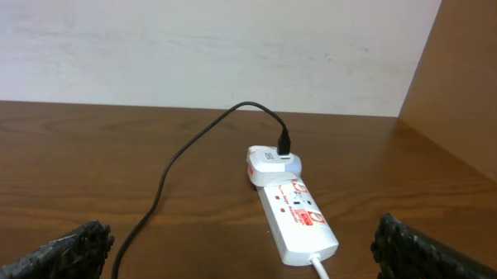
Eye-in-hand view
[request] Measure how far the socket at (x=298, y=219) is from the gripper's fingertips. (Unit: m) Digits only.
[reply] 0.225
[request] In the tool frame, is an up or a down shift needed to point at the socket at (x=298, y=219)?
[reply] down
